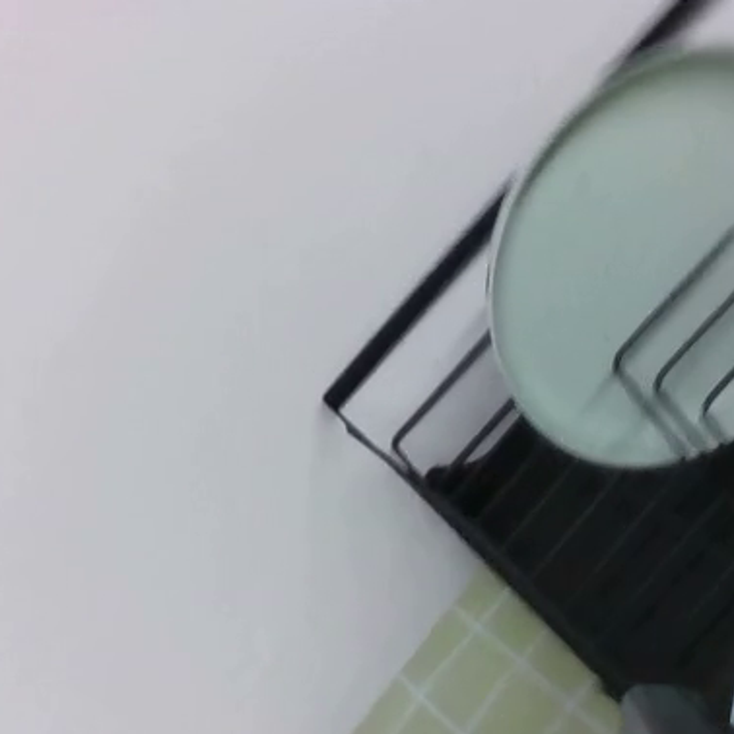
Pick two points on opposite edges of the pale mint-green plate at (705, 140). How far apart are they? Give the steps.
True size ≈ 19.1 cm
Edge pixels: (604, 462), (711, 50)
Size in pixels = √((711 − 604)² + (462 − 50)²) = 426 px
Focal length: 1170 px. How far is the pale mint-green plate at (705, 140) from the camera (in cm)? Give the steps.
Distance = focal length × true size ÷ size in pixels = 1170 × 19.1 ÷ 426 = 52.5 cm
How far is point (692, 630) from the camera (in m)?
0.541
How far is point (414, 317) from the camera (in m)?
0.649
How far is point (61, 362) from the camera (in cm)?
56.7
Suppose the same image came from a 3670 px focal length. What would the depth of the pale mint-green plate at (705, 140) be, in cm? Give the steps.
Distance = focal length × true size ÷ size in pixels = 3670 × 19.1 ÷ 426 = 164.5 cm
